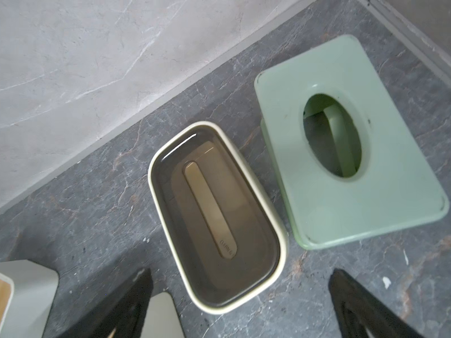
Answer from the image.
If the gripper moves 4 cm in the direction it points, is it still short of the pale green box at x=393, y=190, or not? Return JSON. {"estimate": true}
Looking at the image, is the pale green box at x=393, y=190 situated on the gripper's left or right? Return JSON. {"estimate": "right"}
